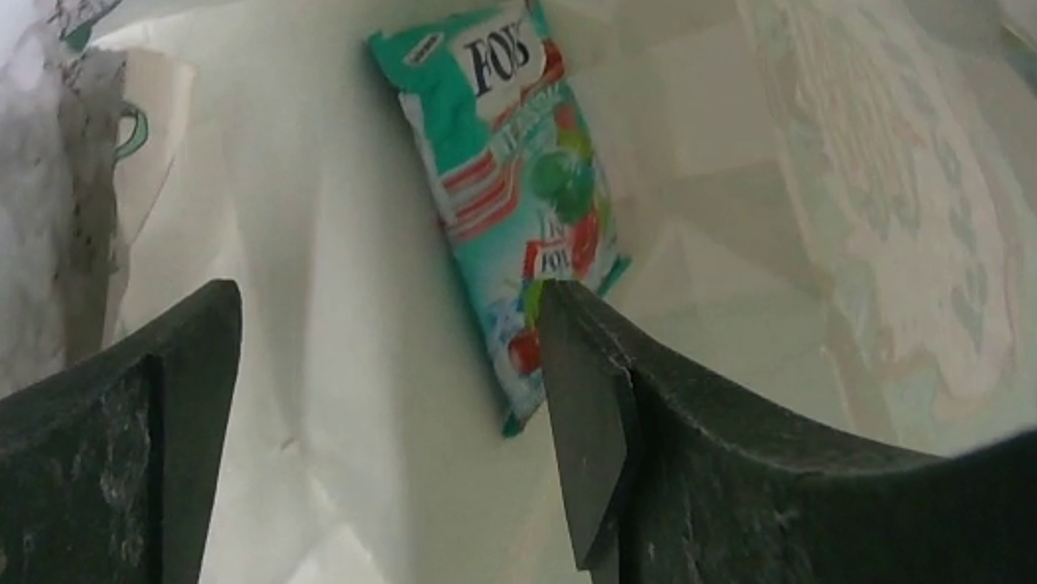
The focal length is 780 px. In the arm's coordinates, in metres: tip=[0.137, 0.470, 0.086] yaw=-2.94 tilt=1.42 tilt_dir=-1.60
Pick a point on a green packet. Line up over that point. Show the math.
Green packet: at (505, 204)
Spot straight below the gripper: (165, 341)
Gap right in the picture ≈ 0.109 m
Gap up in the picture ≈ 0.064 m
Picture right, in the arm's axes = (cos(yaw), sin(yaw)) = (cos(-2.94), sin(-2.94)) = (-0.980, -0.200)
Picture up, in the arm's axes = (-sin(yaw), cos(yaw)) = (0.200, -0.980)
Move = gap right · picture right + gap up · picture up = 0.109 · (-0.980, -0.200) + 0.064 · (0.200, -0.980) = (-0.094, -0.085) m
Goal = tip + move = (0.137, 0.470) + (-0.094, -0.085) = (0.043, 0.385) m
Length of the move = √((-0.094)² + (-0.085)²) = 0.127 m
Lined up before moving (within 0.02 m)? 0.127 ≥ 0.02, so no
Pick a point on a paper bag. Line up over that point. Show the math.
Paper bag: at (718, 115)
Spot straight below the gripper: (165, 341)
Gap right in the picture ≈ 0.197 m
Gap up in the picture ≈ 0.122 m
Picture right, in the arm's axes = (cos(yaw), sin(yaw)) = (cos(-2.94), sin(-2.94)) = (-0.980, -0.200)
Picture up, in the arm's axes = (-sin(yaw), cos(yaw)) = (0.200, -0.980)
Move = gap right · picture right + gap up · picture up = 0.197 · (-0.980, -0.200) + 0.122 · (0.200, -0.980) = (-0.169, -0.159) m
Goal = tip + move = (0.137, 0.470) + (-0.169, -0.159) = (-0.032, 0.311) m
Length of the move = √((-0.169)² + (-0.159)²) = 0.232 m
Lined up before moving (within 0.02 m)? 0.232 ≥ 0.02, so no
